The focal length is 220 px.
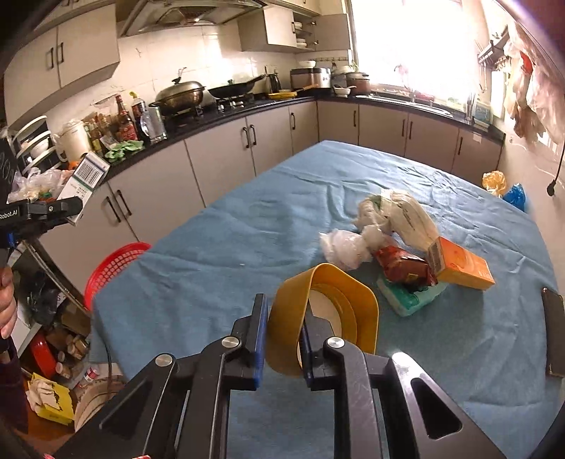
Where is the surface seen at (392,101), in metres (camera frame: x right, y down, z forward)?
(0.788, -0.975, 1.104)

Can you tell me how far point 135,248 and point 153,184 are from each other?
50.1 cm

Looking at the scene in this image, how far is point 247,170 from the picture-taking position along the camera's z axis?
1220 mm

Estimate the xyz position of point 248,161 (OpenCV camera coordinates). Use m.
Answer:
(-0.176, -0.475, 1.193)

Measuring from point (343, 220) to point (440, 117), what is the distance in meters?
1.370

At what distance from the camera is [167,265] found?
0.890 feet

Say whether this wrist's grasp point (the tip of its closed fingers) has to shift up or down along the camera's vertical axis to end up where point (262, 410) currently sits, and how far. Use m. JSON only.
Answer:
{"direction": "down", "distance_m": 0.102}

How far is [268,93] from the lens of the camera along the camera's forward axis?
152.5cm

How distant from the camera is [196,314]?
0.703ft

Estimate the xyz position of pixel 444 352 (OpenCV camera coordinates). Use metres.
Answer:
(0.166, 0.109, 0.147)

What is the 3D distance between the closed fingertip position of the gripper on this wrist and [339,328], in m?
0.051

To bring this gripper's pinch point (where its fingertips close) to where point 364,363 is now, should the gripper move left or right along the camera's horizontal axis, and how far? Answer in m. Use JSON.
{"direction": "right", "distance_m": 0.028}

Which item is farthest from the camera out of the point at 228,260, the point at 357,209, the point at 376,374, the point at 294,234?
the point at 357,209

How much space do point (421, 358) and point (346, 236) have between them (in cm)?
15.4

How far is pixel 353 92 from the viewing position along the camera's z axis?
1.401 m

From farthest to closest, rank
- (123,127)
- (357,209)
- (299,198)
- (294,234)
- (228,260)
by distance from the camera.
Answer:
(123,127) > (299,198) > (357,209) > (294,234) > (228,260)

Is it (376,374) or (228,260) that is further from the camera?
(228,260)

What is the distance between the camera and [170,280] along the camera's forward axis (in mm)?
251

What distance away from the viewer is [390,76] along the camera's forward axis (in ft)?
4.369

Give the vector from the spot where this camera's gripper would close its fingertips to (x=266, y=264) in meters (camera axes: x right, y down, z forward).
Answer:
(-0.016, -0.010, 0.131)

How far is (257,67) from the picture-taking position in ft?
4.802

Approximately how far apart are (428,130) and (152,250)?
1.594 meters

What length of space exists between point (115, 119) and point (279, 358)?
130.5 centimetres

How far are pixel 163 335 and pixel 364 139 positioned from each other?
1.679 metres

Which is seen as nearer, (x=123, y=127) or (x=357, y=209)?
(x=357, y=209)

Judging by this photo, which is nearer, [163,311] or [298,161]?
[163,311]

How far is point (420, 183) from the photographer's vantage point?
38.1 cm
